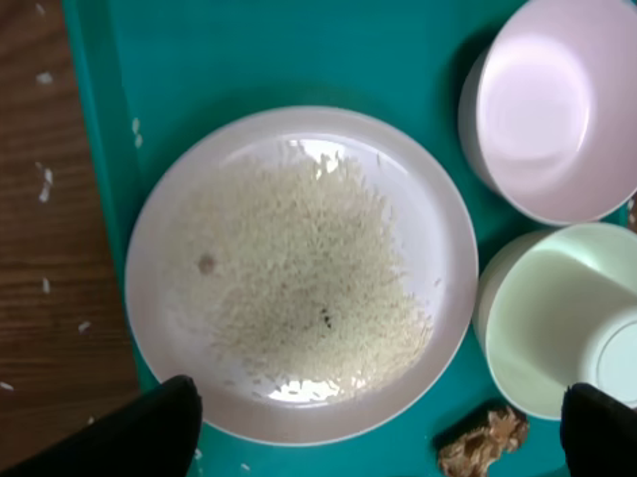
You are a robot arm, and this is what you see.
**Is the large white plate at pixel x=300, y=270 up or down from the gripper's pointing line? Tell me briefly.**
Go down.

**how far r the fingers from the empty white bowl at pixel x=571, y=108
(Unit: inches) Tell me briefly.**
Roughly 9.4 in.

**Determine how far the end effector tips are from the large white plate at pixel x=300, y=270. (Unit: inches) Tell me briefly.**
I estimate 6.4 in.

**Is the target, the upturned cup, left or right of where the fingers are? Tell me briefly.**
From what I can see, right.

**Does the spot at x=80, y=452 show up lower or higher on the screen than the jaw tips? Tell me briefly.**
The spot at x=80, y=452 is lower in the 2D image.

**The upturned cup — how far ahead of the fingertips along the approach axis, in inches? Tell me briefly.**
3.8 in more.

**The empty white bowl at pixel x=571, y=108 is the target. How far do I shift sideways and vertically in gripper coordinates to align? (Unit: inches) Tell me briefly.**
The gripper should go 4.6 in right and 1.1 in up.

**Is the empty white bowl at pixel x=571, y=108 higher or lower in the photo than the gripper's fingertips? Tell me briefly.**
The empty white bowl at pixel x=571, y=108 is higher in the photo.

